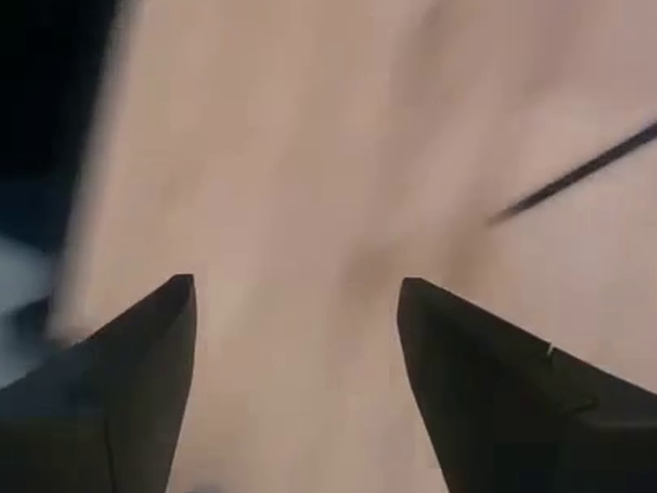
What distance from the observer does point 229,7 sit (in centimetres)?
25.1

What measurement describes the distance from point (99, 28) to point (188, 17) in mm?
55

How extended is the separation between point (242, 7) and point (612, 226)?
0.187m

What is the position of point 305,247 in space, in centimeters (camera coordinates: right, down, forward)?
(-1.1, 0.0, 24.3)

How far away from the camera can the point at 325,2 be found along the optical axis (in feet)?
0.787

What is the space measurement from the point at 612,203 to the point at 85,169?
0.817 ft

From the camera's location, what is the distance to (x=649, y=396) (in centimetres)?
6.8

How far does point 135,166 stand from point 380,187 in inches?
5.06

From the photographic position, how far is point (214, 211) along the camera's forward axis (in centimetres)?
25.4

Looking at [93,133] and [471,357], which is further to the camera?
[93,133]

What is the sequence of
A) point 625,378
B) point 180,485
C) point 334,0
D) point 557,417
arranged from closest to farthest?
point 557,417, point 625,378, point 334,0, point 180,485

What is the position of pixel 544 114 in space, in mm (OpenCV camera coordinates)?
(84, -52, 219)

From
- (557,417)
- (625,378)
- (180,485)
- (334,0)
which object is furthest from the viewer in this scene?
(180,485)

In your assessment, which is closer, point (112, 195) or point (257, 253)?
point (257, 253)

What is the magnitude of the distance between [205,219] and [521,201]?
14.2 cm

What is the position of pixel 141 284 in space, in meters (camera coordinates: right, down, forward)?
(-0.098, 0.020, 0.265)

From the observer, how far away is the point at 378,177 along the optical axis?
235 millimetres

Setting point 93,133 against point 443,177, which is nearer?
point 443,177

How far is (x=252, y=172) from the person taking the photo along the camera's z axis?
249 mm

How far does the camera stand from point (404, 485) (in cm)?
23.3

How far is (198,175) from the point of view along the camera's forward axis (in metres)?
0.257

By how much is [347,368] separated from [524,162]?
0.113 m

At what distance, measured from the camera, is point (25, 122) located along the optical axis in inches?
11.16
